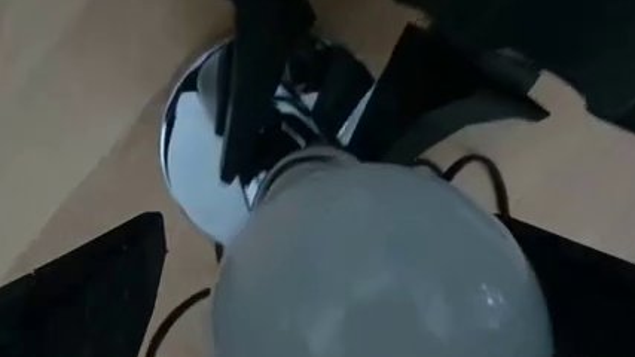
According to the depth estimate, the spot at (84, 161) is 201 mm from the camera.
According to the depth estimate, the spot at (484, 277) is 78 mm from the camera.
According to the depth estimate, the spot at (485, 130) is 237 mm from the camera.
